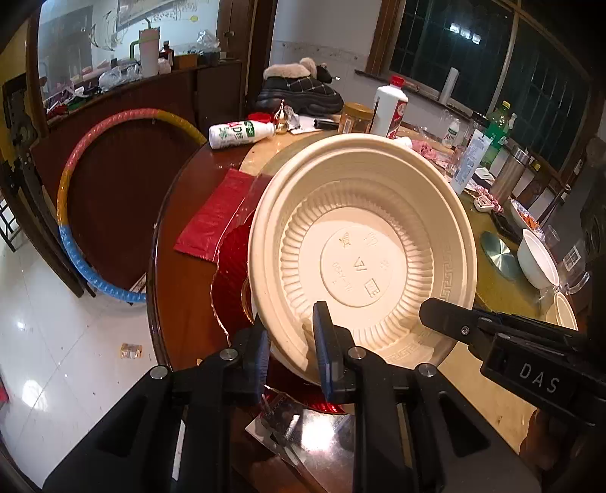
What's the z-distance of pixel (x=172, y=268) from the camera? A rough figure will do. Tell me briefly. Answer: Estimated at 25 cm.
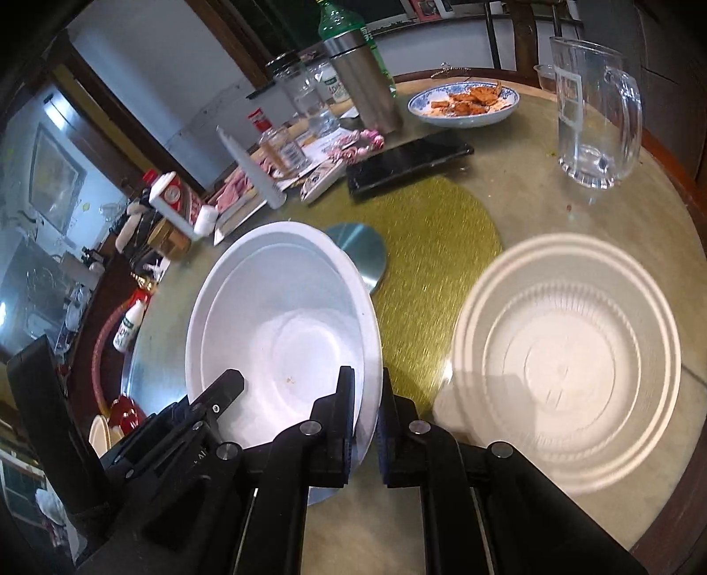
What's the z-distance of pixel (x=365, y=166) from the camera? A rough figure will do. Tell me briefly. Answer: Estimated at 33 cm.
